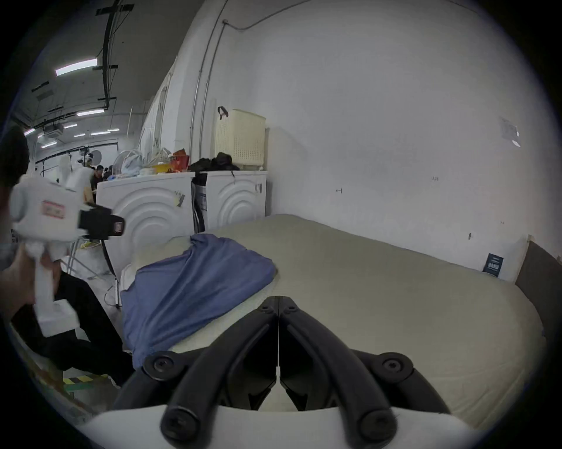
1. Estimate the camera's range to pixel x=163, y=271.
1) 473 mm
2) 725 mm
1)
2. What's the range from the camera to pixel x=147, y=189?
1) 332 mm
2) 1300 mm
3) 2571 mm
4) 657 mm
4)
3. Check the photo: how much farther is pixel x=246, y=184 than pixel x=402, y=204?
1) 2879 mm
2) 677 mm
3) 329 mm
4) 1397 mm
3)
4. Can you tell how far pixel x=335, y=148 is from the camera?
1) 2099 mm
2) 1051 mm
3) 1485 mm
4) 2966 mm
2)
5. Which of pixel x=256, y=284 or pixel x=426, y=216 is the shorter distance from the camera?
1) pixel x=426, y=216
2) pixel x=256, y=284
2)
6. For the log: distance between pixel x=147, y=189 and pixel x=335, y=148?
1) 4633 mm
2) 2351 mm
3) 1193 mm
3)
